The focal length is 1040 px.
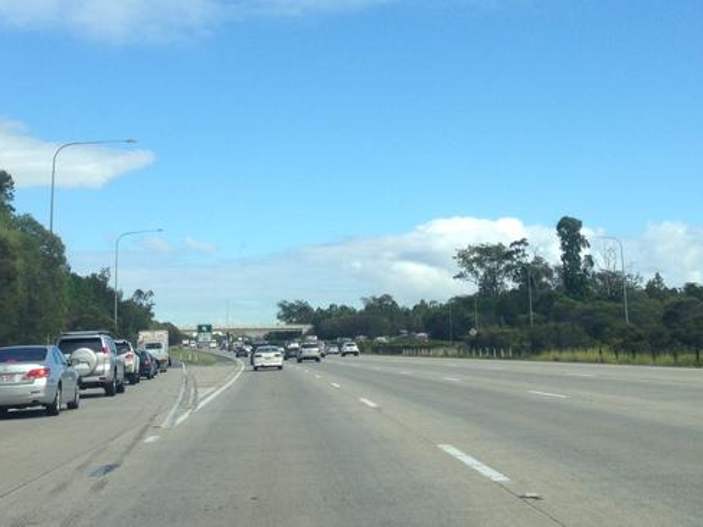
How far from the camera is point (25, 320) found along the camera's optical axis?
178 ft

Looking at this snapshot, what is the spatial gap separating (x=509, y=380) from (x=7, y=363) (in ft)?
61.3

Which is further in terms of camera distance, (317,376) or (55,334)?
(55,334)

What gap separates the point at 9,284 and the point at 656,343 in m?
35.3

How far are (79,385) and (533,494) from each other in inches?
856

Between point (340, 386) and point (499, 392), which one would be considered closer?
point (499, 392)

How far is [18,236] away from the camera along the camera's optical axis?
53681 mm

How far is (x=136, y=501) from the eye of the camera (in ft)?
34.8

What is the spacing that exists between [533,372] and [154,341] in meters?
32.0

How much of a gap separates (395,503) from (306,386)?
26.1 m

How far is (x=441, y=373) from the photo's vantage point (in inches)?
1774

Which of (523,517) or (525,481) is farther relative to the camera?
(525,481)

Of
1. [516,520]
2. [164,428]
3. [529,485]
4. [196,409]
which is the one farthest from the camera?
[196,409]

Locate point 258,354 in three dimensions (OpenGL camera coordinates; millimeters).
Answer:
(-5514, -5428, -61704)

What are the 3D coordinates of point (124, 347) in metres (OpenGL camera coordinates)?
(-9.20, -3.42, -42.08)

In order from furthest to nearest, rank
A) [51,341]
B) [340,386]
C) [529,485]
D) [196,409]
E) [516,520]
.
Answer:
[51,341] > [340,386] > [196,409] > [529,485] > [516,520]

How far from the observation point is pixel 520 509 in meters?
9.70

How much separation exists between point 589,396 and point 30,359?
1320 centimetres

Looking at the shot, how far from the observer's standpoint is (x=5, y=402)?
22373mm

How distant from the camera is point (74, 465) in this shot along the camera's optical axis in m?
13.8

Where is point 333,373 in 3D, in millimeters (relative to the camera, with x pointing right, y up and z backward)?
(-856, -5236, -49461)

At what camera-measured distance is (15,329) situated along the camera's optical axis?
5296 centimetres

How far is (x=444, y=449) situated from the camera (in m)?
14.5
